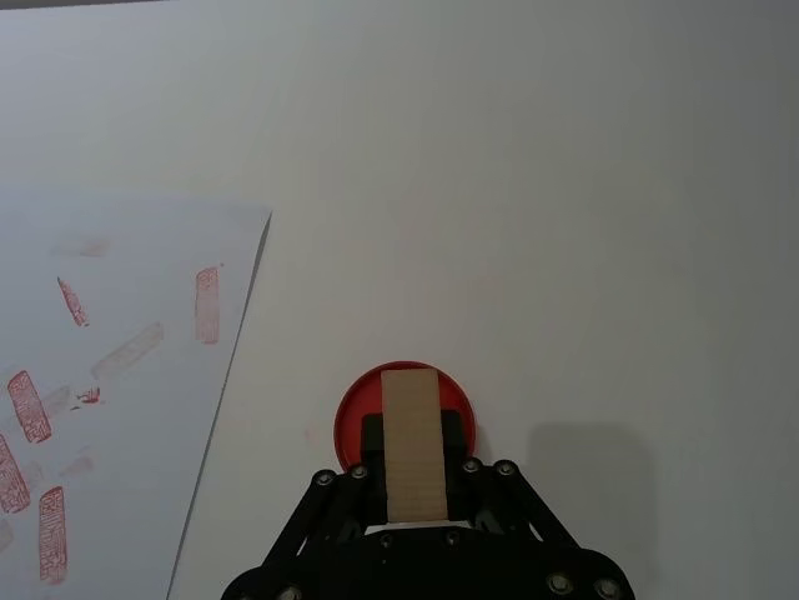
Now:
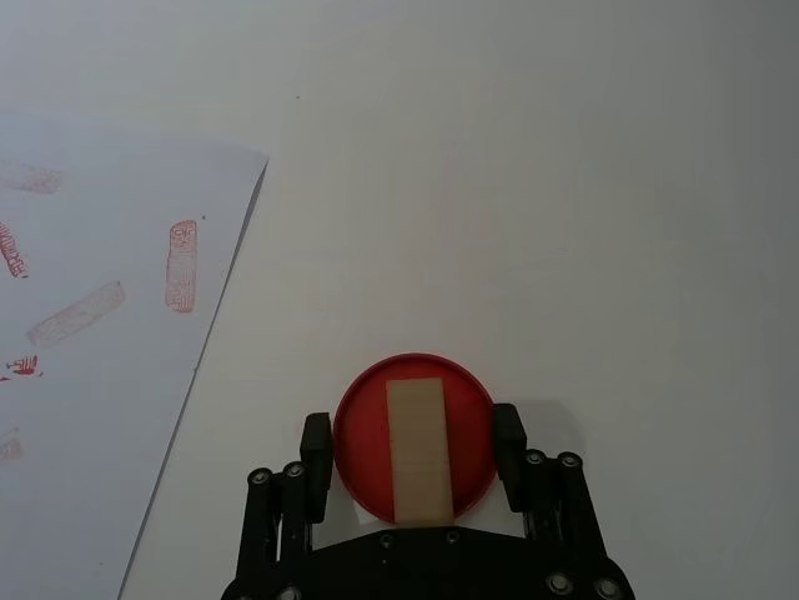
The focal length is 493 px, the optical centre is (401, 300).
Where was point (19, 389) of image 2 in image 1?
[87, 416]
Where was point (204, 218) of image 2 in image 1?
[222, 265]
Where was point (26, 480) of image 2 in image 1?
[96, 488]
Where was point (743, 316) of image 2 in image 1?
[697, 306]
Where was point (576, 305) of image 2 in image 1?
[541, 309]
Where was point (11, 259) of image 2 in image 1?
[76, 312]
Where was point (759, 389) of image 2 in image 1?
[716, 371]
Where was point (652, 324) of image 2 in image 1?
[612, 320]
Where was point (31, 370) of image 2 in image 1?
[96, 399]
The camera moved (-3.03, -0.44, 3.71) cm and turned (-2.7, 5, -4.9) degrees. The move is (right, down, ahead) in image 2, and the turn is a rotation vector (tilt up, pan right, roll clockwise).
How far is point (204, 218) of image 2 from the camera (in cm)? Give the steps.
Match in image 1: (222, 265)
Lens distortion: small
Corrected for the turn = (222, 265) rotated by (2.7, -5, 4.9) degrees = (175, 222)
Parallax in x = 175 - 204 = -29 px
Pixels from centre = 175 - 401 = -226 px
Depth = (focal length · move right - pixels from centre · move ahead) / parallax = (493 · (-3.03) - (-226) · 3.71) / (-29) = (-1493.79 - (-838.46)) / (-29) = -655.33 / (-29) = 22.6 cm
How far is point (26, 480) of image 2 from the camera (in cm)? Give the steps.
Match in image 1: (96, 488)
Lens distortion: small
Corrected for the turn = (96, 488) rotated by (2.7, -5, 4.9) degrees = (24, 443)
Parallax in y = 443 - 480 = -37 px
Pixels from centre = 443 - 300 = 143 px
Depth = (focal length · move down - pixels from centre · move ahead) / parallax = (493 · (-0.44) - 143 · 3.71) / (-37) = (-216.92 - 530.53) / (-37) = -747.45 / (-37) = 20.2 cm
